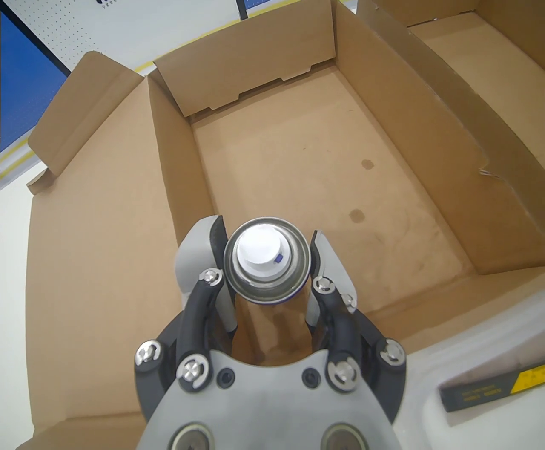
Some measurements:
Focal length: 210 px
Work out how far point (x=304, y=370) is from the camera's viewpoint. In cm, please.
Maybe 6.1 cm.

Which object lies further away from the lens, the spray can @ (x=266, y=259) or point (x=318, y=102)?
It's point (x=318, y=102).

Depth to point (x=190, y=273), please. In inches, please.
Estimated at 4.1 in.

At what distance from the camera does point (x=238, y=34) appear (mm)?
204 mm, roughly.

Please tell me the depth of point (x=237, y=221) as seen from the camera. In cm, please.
About 21.1 cm from the camera.

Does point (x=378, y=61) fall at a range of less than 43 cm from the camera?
yes

